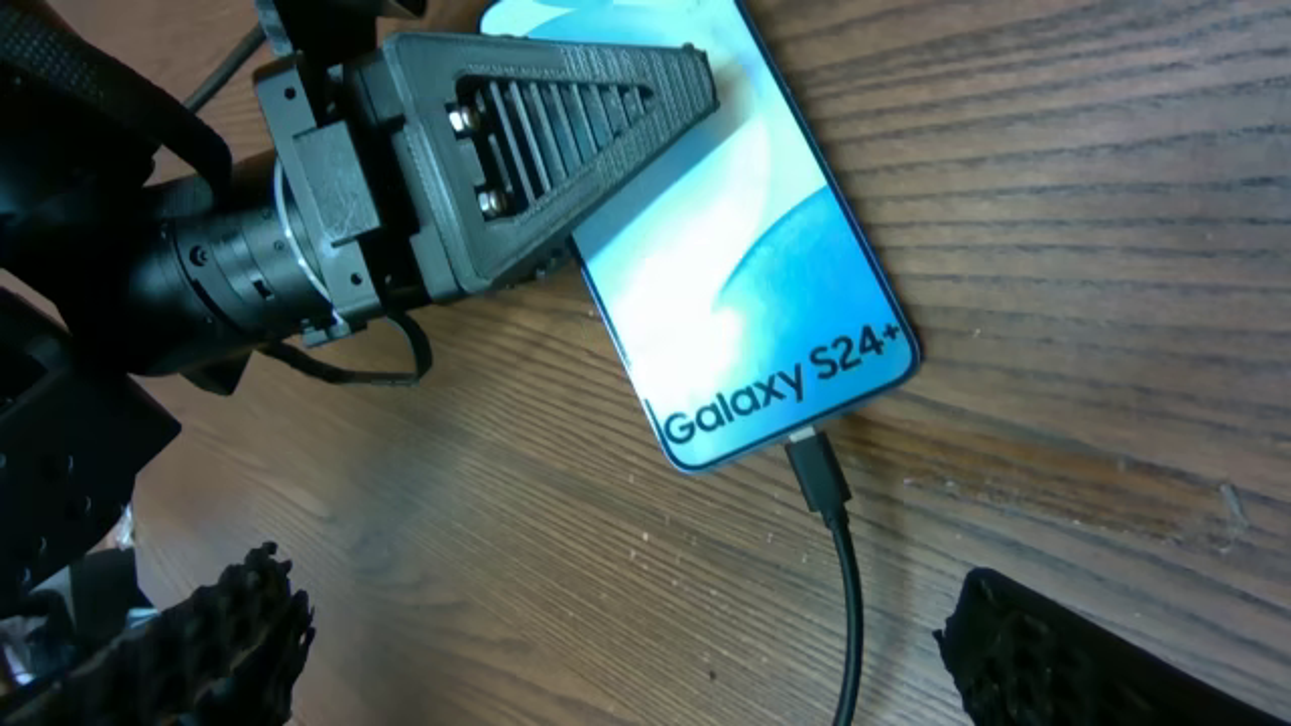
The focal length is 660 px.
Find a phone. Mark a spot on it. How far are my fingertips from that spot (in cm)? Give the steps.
Where the fingertips would meet: at (638, 601), depth ≈ 9.5 cm
Phone: at (759, 329), depth ≈ 19.2 cm
Forward = object depth − fingertip depth = 19.2 − 9.5 = 9.7 cm
Right of the fingertips ≈ 3.5 cm
Down from the fingertips ≈ -4.4 cm
Straight-line distance = √(forward² + right² + down²) = √(9.7² + 3.5² + (-4.4)²) = 11.2 cm
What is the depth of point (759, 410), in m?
0.194
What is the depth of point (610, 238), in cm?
20.9
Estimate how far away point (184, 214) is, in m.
0.189
